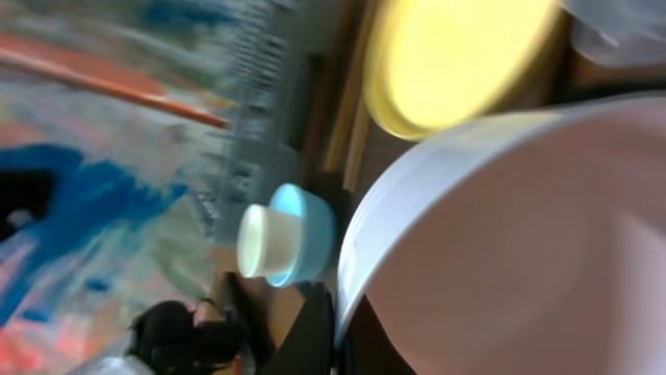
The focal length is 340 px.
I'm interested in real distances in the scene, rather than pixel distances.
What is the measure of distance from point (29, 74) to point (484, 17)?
990 millimetres

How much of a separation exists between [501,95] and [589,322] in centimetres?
14.0

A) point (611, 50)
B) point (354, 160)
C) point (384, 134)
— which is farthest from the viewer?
point (354, 160)

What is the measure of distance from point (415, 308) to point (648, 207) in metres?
0.083

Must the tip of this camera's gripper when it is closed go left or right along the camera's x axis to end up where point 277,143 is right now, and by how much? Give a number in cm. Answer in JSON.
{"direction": "left", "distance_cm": 7.8}

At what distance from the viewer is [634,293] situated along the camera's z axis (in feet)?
0.380

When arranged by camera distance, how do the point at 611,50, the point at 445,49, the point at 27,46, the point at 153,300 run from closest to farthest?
the point at 611,50
the point at 445,49
the point at 27,46
the point at 153,300

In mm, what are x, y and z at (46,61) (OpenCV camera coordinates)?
(-673, -294, 793)

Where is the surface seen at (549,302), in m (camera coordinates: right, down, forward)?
(0.084, 0.045, 0.128)

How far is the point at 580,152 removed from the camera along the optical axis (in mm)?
106

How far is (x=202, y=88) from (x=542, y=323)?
0.991 m

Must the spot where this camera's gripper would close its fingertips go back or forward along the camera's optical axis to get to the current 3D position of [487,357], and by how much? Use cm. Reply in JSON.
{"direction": "forward", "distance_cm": 3.3}

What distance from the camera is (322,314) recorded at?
0.248ft

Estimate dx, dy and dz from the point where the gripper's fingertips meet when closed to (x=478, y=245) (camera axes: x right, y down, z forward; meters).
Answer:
(0.056, -0.012, 0.033)

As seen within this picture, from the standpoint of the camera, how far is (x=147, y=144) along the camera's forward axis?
92.1 centimetres

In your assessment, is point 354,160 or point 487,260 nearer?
point 487,260

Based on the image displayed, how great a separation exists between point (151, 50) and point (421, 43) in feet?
2.725

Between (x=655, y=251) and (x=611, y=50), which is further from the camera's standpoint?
(x=611, y=50)

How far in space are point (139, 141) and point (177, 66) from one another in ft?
0.747

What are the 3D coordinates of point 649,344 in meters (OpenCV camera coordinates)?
(0.109, 0.054, 0.115)

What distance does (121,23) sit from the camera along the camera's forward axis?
0.840 metres

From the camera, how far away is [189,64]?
0.925 metres

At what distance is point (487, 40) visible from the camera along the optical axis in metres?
0.239

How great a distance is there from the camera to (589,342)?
4.81 inches

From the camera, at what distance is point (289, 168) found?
1.692 feet

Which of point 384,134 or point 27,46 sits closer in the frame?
point 384,134

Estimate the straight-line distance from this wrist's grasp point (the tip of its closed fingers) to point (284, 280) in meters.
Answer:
0.275
